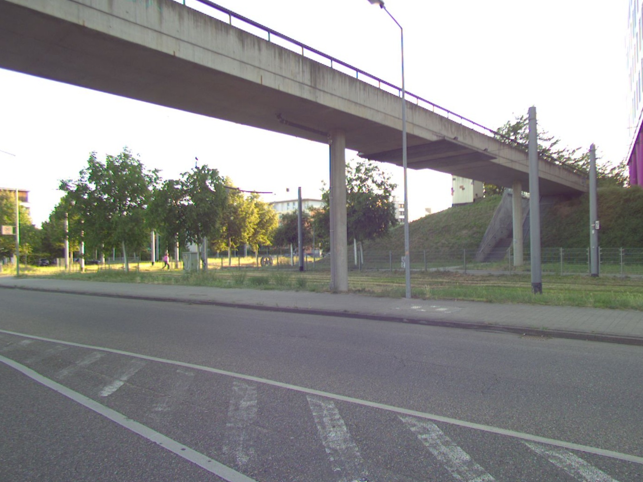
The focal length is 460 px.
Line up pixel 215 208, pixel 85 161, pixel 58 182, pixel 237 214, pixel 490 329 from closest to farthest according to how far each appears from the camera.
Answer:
pixel 490 329 < pixel 215 208 < pixel 58 182 < pixel 85 161 < pixel 237 214

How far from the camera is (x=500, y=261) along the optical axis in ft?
121

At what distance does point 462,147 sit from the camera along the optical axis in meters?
20.1

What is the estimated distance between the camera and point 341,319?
36.4 feet

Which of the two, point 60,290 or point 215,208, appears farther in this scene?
point 215,208

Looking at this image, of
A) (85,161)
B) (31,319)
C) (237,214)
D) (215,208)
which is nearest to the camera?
(31,319)

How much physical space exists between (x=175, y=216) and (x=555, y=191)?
95.8ft

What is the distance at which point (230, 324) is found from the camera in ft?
34.7

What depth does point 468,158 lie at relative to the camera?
2246 cm

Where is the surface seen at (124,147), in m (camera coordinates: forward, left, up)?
(28.50, 11.67, 5.41)

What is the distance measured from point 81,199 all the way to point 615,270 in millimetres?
30480

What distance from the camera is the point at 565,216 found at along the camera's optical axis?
35.6 meters

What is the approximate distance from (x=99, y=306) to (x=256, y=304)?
5.15 meters

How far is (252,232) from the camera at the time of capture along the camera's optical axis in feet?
185

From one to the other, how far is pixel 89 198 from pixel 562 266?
1107 inches

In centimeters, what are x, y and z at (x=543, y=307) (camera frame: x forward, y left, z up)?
(1141, -562, -162)

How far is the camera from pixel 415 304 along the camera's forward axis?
12.8 m

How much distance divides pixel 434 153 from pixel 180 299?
12799mm

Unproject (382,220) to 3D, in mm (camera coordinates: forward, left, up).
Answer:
(32972, -4422, 1400)

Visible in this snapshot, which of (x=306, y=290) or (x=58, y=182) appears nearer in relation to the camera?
(x=306, y=290)

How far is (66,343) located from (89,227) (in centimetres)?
2307

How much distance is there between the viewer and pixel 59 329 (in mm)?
10023

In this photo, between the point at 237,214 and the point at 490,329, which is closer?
the point at 490,329
